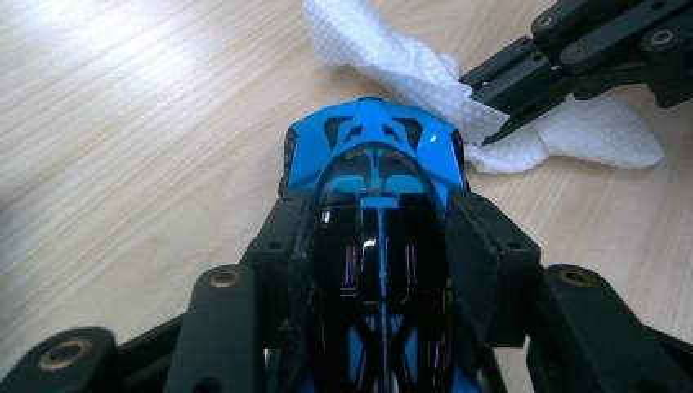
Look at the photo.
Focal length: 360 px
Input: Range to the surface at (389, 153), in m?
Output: approximately 0.116 m
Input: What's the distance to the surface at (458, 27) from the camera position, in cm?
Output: approximately 20.2 cm
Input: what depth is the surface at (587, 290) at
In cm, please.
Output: approximately 6.0 cm
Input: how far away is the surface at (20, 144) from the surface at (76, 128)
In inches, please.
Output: approximately 0.9 in
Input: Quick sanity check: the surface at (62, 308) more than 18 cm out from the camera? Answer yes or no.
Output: no
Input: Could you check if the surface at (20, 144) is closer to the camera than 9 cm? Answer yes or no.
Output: no
